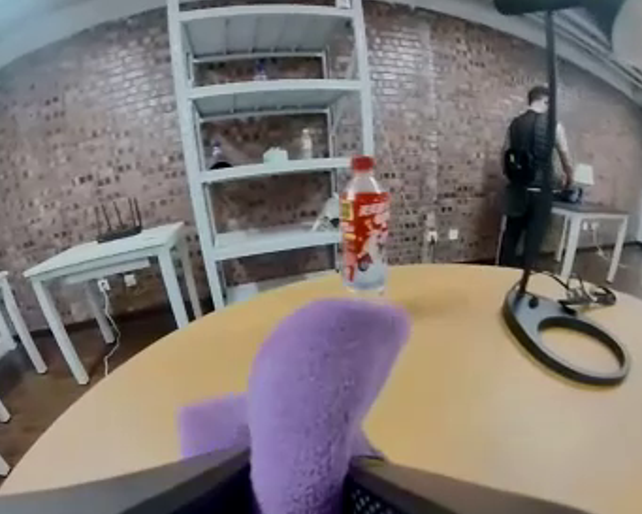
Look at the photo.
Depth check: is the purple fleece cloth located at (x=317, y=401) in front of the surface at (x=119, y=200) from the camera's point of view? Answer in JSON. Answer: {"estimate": true}
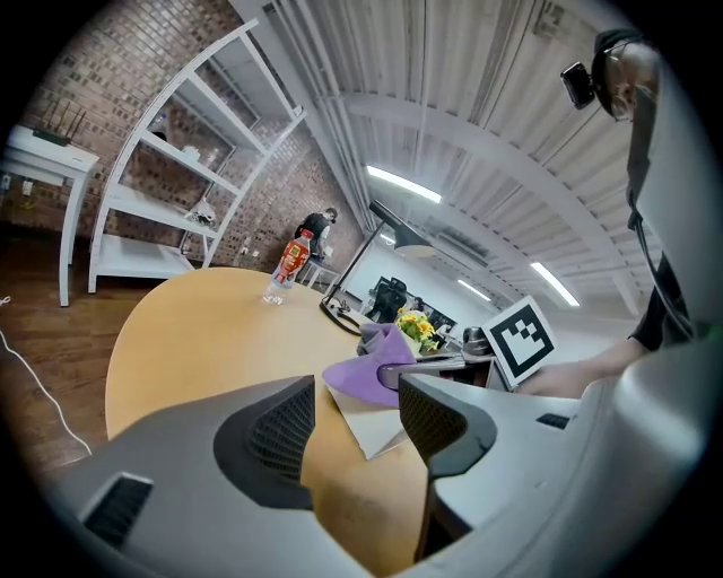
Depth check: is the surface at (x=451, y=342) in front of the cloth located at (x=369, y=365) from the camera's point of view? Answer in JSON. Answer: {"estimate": false}
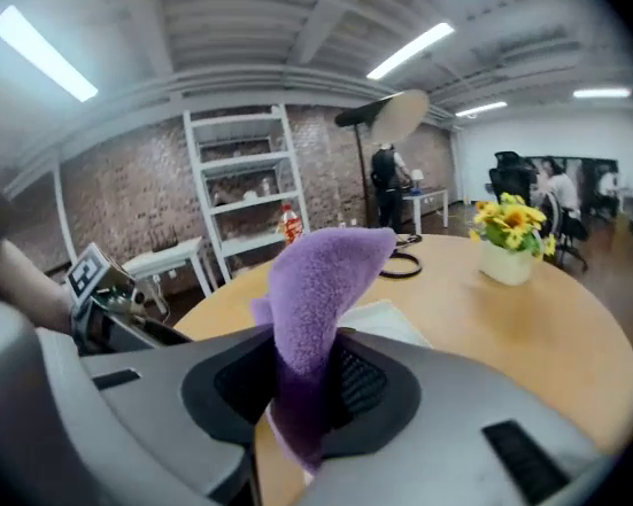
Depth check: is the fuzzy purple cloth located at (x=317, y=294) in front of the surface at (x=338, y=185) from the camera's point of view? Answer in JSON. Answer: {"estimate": true}
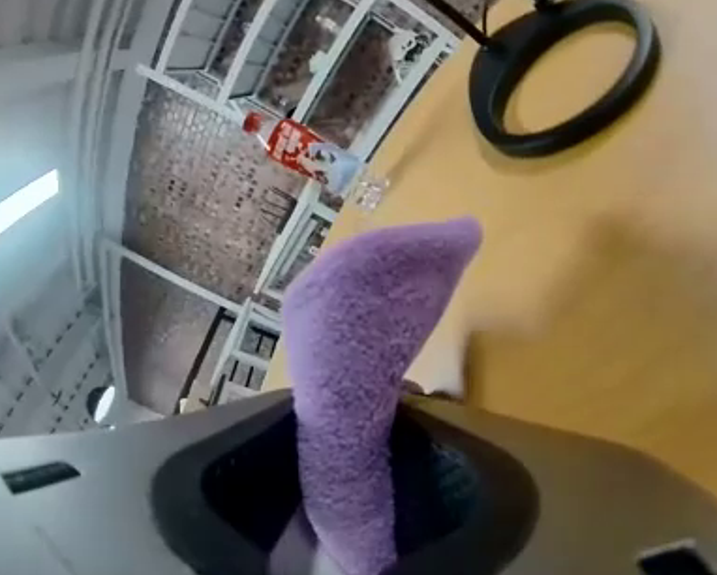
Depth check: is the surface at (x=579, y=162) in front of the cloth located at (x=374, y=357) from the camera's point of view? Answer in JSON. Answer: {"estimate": false}
